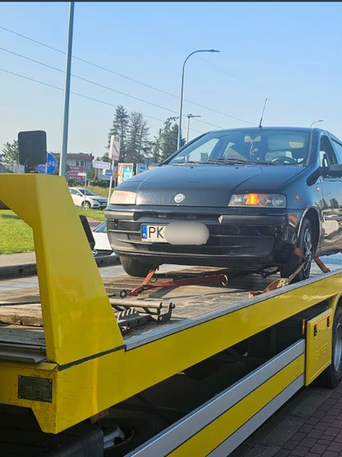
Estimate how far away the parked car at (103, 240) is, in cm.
606.6
